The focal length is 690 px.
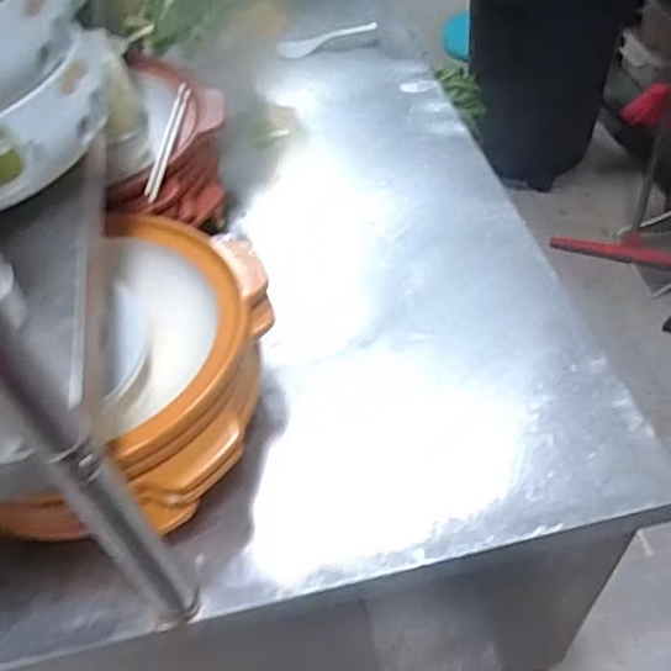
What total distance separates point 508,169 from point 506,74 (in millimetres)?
302

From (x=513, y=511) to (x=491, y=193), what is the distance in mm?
510

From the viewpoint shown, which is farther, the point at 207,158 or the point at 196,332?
the point at 207,158

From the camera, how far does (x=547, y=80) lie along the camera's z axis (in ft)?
6.77

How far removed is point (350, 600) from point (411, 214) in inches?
31.83

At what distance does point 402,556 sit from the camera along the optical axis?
0.67 meters

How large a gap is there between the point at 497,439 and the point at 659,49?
1.97 m

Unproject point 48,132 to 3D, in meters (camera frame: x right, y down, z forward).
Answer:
(-0.223, -0.158, 0.534)

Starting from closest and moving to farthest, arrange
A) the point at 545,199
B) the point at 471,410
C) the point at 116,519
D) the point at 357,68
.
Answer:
the point at 116,519
the point at 471,410
the point at 357,68
the point at 545,199

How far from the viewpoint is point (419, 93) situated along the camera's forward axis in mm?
1220

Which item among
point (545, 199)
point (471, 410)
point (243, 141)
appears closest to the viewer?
point (471, 410)

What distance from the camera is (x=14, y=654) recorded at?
0.65m

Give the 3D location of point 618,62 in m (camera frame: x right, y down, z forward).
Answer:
(0.953, -0.920, 2.318)

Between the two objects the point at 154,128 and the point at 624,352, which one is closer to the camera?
the point at 154,128

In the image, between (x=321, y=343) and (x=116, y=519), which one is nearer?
(x=116, y=519)

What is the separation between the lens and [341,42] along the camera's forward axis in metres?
1.35

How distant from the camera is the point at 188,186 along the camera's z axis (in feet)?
3.11

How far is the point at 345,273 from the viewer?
96.7cm

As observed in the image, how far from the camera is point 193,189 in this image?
956mm

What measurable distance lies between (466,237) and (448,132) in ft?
0.83

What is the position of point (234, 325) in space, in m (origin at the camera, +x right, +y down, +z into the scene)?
(-0.103, -0.011, 0.704)

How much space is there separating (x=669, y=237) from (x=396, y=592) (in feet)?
4.29

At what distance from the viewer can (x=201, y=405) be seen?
0.65m
